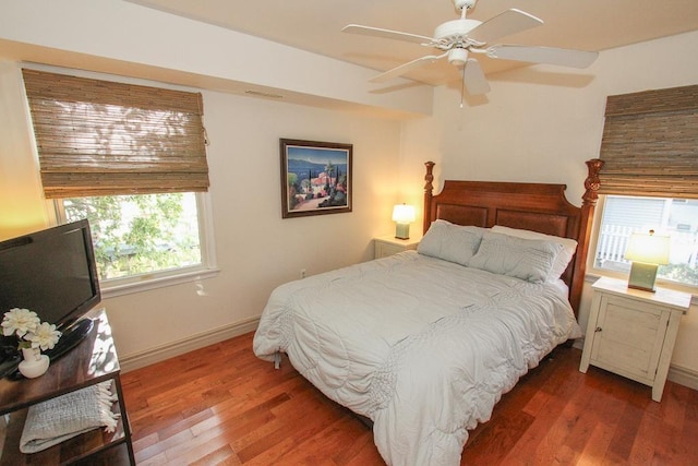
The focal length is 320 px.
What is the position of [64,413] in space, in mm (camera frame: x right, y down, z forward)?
(-1299, 823, 1459)

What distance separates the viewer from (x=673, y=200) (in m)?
2.31

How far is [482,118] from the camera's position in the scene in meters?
3.24

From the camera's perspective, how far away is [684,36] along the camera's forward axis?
2.15 m

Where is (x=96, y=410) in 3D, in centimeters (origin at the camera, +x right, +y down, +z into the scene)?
(-119, 84, 150)

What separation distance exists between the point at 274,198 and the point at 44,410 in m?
2.05

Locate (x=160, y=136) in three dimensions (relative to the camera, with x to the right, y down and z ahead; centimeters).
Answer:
(-137, -70, 232)

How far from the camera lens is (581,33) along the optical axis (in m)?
2.13

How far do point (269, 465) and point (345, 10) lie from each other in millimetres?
2590

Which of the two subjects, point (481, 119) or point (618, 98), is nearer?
point (618, 98)

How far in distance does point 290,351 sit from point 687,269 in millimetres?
2896

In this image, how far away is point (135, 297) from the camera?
7.90ft

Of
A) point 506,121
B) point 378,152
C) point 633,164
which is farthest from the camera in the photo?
point 378,152

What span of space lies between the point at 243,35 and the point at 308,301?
1886 millimetres

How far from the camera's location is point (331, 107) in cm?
313

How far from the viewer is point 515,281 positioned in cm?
247

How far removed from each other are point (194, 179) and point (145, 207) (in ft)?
1.37

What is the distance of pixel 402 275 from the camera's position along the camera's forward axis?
8.51ft

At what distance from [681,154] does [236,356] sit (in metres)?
3.60

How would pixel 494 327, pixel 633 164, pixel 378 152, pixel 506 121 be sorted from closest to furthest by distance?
1. pixel 494 327
2. pixel 633 164
3. pixel 506 121
4. pixel 378 152

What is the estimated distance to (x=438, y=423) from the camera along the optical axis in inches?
55.4

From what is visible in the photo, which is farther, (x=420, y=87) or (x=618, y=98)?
(x=420, y=87)

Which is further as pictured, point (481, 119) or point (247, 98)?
point (481, 119)
